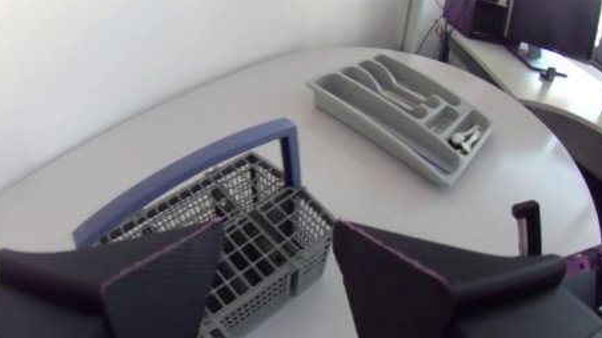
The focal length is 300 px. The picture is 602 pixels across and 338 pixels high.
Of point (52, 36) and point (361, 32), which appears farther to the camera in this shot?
point (361, 32)

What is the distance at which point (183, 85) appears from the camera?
0.68 m

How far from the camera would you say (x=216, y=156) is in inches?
8.64

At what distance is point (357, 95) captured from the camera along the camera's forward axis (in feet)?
2.07

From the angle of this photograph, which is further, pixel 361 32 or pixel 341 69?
pixel 361 32

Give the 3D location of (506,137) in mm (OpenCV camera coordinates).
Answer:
(503, -67, 610)

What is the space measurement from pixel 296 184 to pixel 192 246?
247 mm

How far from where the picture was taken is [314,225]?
1.030 ft

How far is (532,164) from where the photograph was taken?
21.57 inches

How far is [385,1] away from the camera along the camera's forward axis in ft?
3.56

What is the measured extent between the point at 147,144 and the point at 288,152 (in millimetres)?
394

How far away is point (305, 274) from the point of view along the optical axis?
0.33 metres

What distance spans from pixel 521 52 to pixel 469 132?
0.95m

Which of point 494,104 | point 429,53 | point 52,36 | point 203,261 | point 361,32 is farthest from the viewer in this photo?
point 429,53

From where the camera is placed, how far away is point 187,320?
73 mm

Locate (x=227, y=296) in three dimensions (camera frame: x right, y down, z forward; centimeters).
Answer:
(-6.4, 11.6, 25.0)

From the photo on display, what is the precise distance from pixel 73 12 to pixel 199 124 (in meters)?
0.36

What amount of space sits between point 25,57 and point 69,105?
0.15 meters

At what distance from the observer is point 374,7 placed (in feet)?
3.46

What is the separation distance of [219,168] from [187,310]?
280 mm

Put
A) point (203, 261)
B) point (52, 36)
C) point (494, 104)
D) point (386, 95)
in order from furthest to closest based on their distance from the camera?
point (494, 104)
point (386, 95)
point (52, 36)
point (203, 261)

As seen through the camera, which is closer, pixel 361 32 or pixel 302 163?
pixel 302 163

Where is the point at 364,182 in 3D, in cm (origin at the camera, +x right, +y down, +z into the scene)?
(10.6, 2.4, 49.8)
